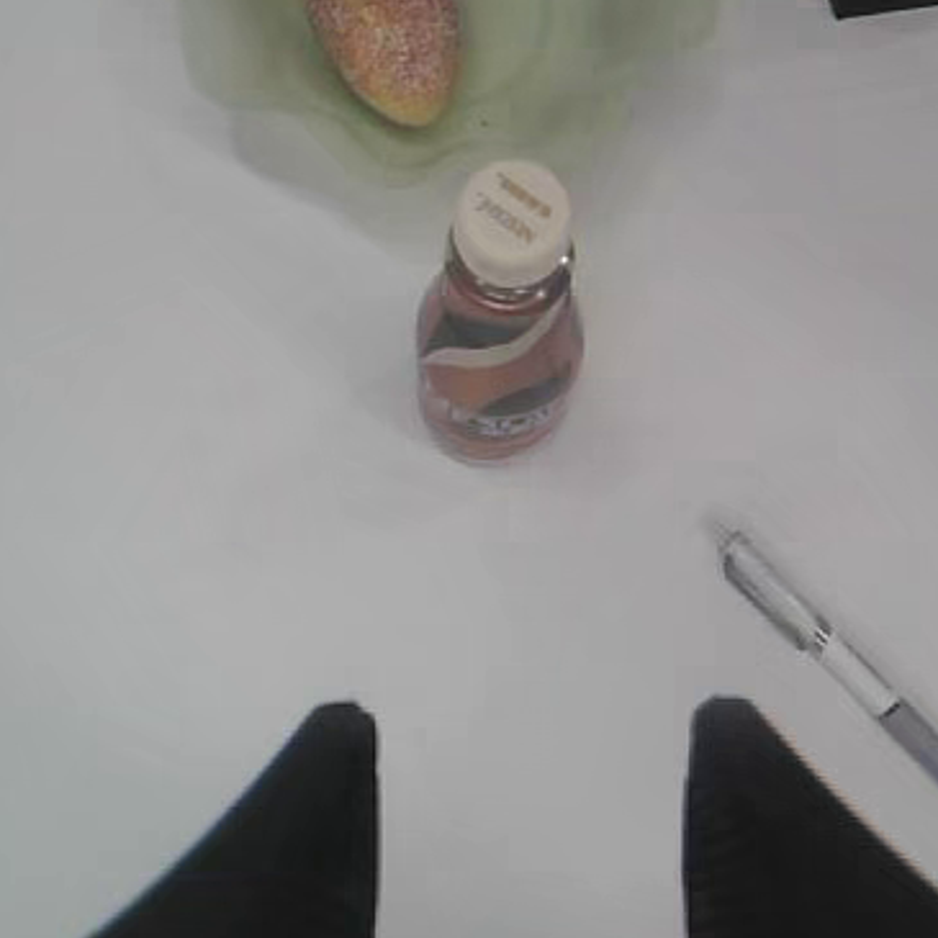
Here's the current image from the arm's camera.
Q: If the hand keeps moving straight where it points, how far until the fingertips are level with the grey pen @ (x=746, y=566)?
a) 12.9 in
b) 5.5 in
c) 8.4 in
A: a
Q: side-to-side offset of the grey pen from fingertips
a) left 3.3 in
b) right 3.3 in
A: b
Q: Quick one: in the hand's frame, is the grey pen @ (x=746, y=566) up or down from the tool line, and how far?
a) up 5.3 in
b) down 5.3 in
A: b
